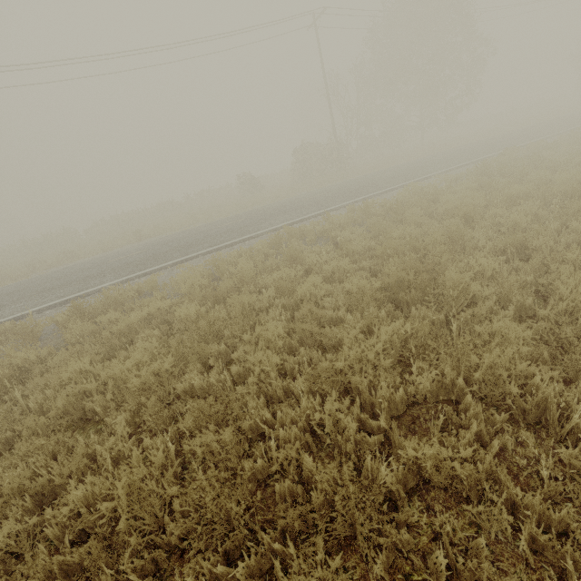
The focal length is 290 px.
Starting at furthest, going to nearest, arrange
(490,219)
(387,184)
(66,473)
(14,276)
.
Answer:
(14,276), (387,184), (490,219), (66,473)

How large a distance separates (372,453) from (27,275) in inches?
800

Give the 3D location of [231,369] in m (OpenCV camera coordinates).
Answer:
(-0.85, 1.16, 4.23)

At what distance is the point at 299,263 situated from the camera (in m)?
7.42

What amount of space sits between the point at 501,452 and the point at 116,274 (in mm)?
11771

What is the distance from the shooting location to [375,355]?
3.81 m

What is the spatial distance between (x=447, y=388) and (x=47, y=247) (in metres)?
32.1

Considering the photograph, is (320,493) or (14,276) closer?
(320,493)

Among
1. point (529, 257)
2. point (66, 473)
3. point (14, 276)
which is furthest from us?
point (14, 276)

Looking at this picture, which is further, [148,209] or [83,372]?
[148,209]

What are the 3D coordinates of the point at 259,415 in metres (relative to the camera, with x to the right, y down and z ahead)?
(-0.38, 1.50, 3.49)

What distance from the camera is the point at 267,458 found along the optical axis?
3.10 metres

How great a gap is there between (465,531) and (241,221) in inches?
555

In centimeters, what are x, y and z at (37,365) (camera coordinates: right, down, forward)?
(-513, 152, 589)

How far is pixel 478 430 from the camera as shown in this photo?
270cm

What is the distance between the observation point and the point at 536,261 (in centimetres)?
463

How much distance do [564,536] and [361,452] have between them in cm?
146

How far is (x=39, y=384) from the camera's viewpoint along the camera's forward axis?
191 inches

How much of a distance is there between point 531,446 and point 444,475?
0.99 metres

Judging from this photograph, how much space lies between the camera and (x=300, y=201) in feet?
52.1

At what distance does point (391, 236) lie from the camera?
739 cm

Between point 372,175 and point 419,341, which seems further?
point 372,175

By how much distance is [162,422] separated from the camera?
3709 millimetres
